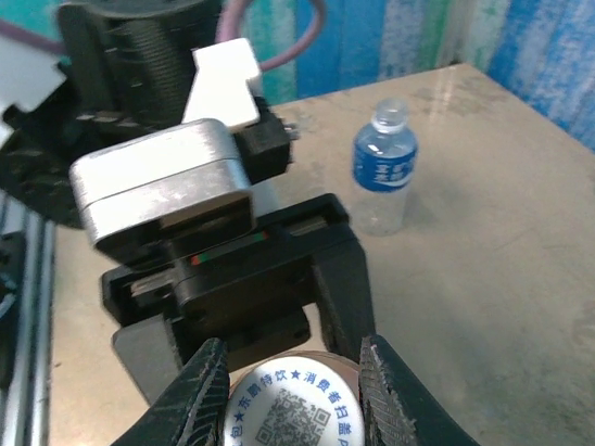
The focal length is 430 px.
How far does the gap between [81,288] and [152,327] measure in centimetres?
36.4

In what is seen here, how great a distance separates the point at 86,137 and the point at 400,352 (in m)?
0.320

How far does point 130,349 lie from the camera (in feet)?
0.469

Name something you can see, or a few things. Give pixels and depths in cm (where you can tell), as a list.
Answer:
- white cap (294, 425): 7.7 cm
- clear bottle (384, 168)

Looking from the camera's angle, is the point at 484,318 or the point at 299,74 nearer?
the point at 484,318

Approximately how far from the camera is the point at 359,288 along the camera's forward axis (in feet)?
0.499

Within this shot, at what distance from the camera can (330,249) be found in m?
0.158

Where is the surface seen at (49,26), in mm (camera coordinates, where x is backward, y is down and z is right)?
(-548, -261, -329)

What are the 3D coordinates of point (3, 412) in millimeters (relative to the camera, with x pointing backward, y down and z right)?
(-371, 168, -260)

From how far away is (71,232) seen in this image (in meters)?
0.514

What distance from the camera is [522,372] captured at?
1.254 ft

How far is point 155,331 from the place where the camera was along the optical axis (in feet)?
0.475

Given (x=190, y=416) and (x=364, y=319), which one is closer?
(x=190, y=416)

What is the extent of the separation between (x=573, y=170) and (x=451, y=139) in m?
0.160

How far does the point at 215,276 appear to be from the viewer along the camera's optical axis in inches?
6.00

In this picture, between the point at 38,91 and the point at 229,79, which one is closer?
the point at 229,79

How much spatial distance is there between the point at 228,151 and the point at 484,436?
0.351 m

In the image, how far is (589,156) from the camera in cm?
57.8
